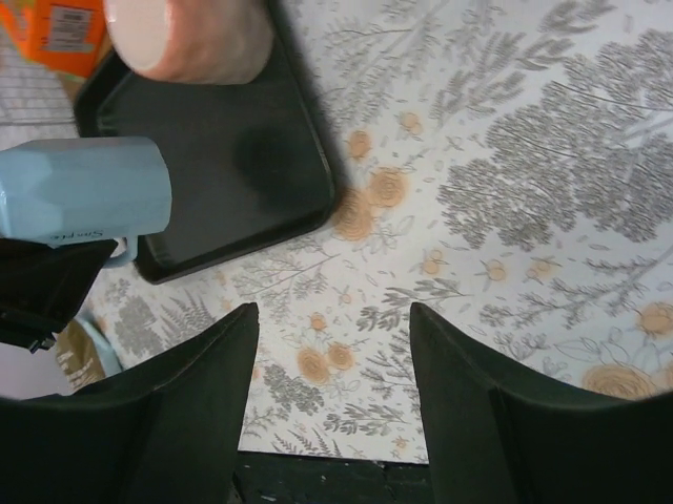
To be in line with the tray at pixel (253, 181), the fingertips should slide 0.08 meters left.
Looking down the gripper's axis, the fingertips are behind the tray by 0.22 meters.
